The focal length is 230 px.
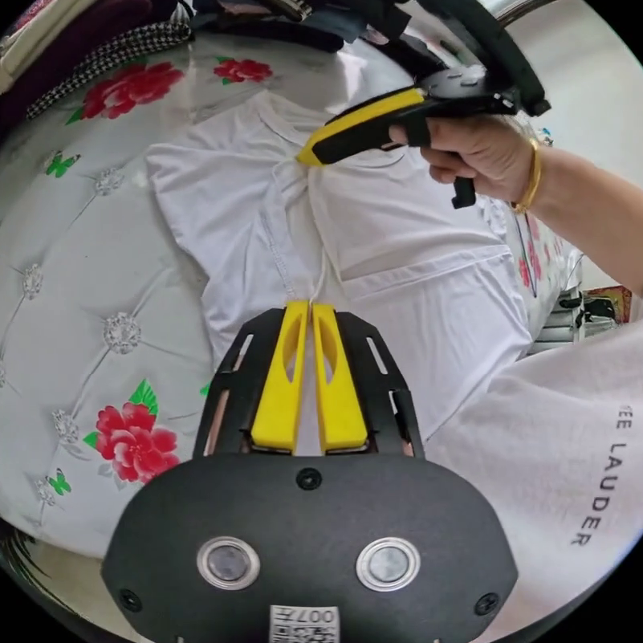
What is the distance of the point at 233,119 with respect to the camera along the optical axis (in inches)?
6.66

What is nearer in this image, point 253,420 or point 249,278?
point 253,420

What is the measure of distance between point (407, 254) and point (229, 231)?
0.624 feet

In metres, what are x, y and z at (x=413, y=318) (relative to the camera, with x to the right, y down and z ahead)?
(0.104, -0.003, 0.244)

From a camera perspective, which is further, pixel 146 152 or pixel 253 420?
pixel 146 152

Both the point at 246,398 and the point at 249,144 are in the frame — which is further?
the point at 249,144

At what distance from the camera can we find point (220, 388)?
0.07 metres

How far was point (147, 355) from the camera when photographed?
14.6 centimetres

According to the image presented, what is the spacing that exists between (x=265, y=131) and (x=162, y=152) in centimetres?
11.0

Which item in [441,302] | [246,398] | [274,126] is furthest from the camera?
[441,302]

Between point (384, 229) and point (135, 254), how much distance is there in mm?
246

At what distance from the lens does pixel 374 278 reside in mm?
223

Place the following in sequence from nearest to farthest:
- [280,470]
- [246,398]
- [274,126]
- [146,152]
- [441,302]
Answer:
[280,470]
[246,398]
[146,152]
[274,126]
[441,302]

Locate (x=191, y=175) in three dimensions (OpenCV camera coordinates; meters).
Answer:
(-0.117, -0.130, 0.156)

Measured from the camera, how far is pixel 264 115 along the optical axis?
7.11 inches

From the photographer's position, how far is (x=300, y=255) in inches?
7.56

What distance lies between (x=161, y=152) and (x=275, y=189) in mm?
124

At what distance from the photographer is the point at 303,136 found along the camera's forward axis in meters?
0.20

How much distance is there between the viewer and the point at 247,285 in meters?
0.18

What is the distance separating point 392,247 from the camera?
0.23 m

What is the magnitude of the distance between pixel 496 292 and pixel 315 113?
402 millimetres

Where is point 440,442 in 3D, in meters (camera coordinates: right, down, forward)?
(0.163, 0.168, 0.263)

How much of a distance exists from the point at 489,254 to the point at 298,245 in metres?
0.35
